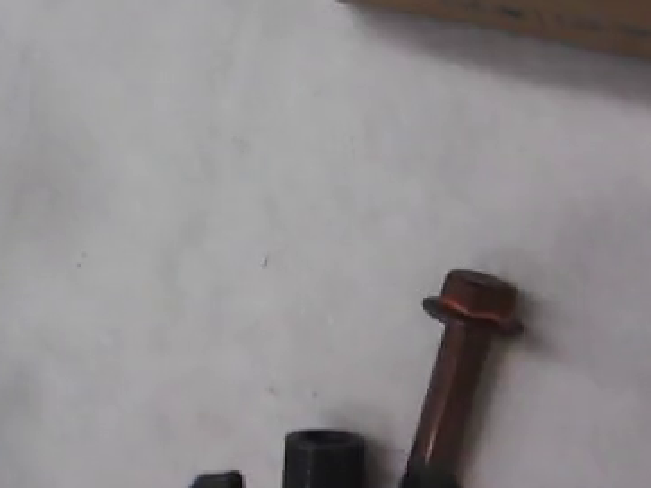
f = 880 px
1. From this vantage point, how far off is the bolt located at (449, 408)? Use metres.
0.17m
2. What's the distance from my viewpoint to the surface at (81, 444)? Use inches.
9in
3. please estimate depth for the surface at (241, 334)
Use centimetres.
20cm
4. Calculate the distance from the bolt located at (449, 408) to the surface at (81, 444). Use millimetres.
97mm
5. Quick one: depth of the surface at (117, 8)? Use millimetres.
216mm
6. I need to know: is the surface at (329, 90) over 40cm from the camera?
nope
